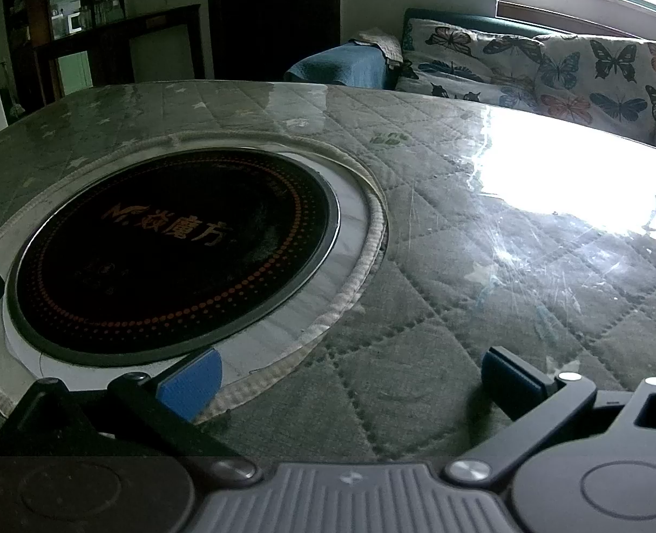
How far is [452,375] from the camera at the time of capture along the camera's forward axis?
151mm

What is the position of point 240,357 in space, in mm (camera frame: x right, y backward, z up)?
(-37, -164, -39)

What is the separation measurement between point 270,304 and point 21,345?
0.485 ft

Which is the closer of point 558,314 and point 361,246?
point 558,314

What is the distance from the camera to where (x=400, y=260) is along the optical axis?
0.209 m

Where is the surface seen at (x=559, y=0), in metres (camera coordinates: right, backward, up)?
(1.347, -1.686, 1.581)

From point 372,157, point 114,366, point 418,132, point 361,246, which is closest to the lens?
point 114,366

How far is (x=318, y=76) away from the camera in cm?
118.9

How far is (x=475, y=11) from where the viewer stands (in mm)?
1531

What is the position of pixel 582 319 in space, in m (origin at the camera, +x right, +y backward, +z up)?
(0.125, -0.167, -0.027)

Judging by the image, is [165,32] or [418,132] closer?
[418,132]

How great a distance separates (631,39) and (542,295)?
5.785 feet

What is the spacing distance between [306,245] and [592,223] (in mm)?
195

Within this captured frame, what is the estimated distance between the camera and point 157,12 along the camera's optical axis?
1.841 meters

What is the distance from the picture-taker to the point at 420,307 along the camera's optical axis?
182 millimetres

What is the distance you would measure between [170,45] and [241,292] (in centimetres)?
271.4

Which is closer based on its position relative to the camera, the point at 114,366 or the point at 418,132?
the point at 114,366

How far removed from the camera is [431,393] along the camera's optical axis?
14.6cm

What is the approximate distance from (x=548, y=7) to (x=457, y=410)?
2.582m

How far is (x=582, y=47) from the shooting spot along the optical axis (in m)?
1.215

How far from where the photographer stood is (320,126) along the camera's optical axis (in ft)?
1.224

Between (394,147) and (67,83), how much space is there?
380.0cm

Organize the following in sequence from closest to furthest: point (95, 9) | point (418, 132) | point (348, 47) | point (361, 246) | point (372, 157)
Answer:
point (361, 246) → point (372, 157) → point (418, 132) → point (348, 47) → point (95, 9)
